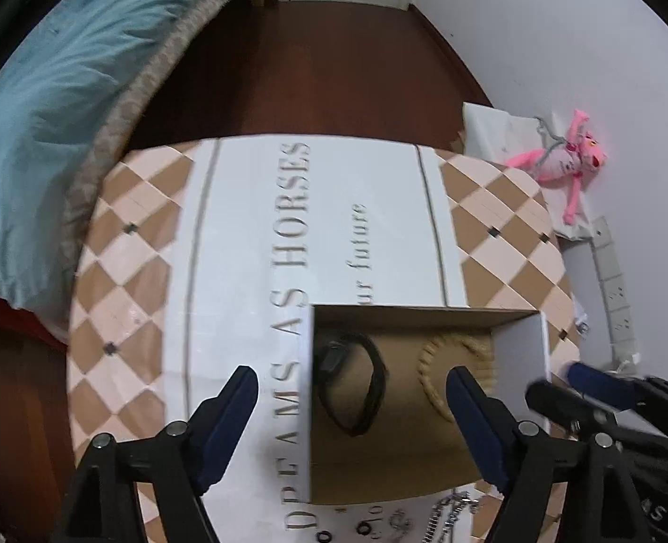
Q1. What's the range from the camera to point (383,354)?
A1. I'd say 23 centimeters.

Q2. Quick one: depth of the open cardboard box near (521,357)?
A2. Close to 19 centimeters.

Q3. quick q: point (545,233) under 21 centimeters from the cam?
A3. no

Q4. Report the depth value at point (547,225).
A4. Estimated at 30 centimeters.

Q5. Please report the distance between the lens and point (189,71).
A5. That's 97 centimeters.

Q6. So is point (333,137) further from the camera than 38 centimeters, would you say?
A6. no

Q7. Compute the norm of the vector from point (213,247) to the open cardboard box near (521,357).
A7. Approximately 28 centimeters.

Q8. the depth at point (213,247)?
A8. Point (213,247) sits about 24 centimeters away.

